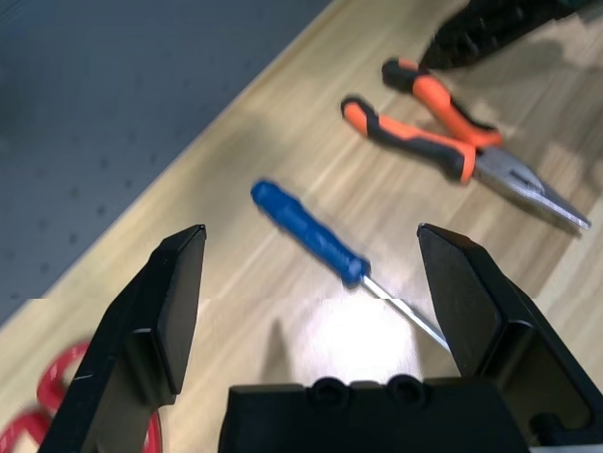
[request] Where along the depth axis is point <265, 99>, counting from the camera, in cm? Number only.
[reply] 29.3
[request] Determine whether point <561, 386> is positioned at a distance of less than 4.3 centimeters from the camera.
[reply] Nope
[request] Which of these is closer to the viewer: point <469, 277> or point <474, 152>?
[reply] point <469, 277>
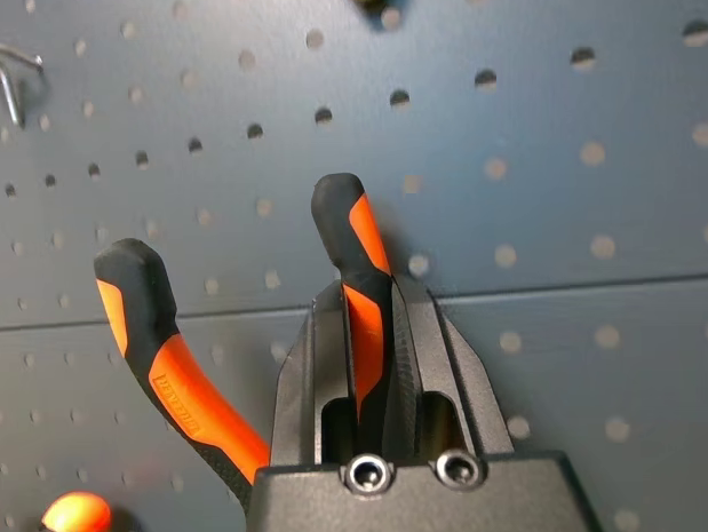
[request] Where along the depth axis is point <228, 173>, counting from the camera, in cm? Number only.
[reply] 17.7
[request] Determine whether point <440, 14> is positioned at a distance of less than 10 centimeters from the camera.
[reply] Nope
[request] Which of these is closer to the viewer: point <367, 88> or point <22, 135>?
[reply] point <367, 88>
